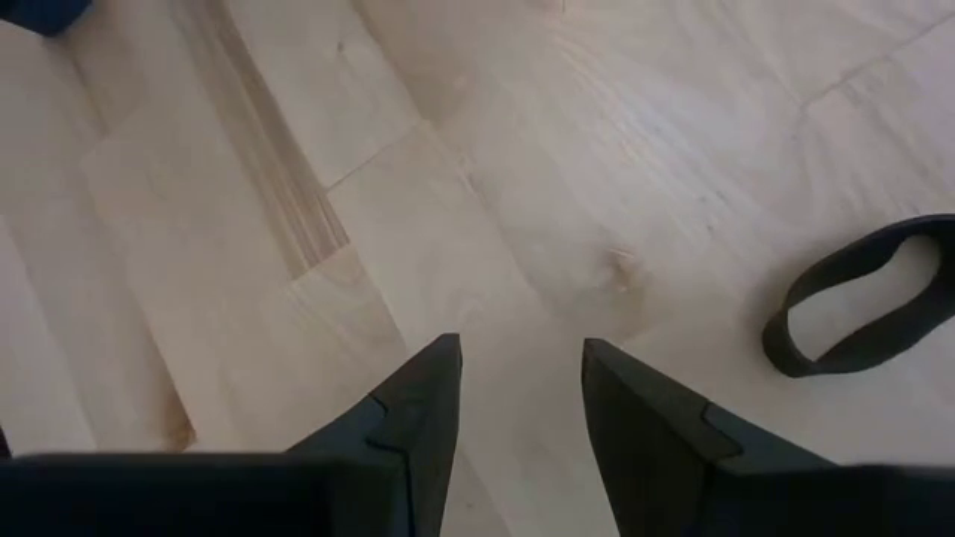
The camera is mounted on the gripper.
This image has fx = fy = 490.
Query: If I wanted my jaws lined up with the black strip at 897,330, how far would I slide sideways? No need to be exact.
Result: right: 10 cm
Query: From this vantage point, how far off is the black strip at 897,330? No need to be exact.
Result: approximately 12 cm
